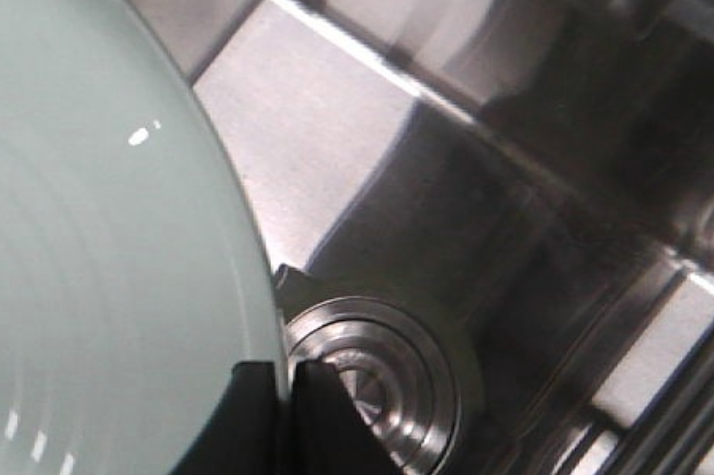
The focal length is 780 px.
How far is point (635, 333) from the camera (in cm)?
41.5
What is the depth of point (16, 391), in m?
0.148
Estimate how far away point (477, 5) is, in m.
0.394
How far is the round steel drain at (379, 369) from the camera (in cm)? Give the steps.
Real size ≈ 10.5 cm
Edges: (311, 308), (453, 436)
Size in the image = √((453 − 311)² + (436 − 308)²) = 191 px
Distance = focal length × real size / size in the image = 780 × 10.5 / 191 = 42.9 cm
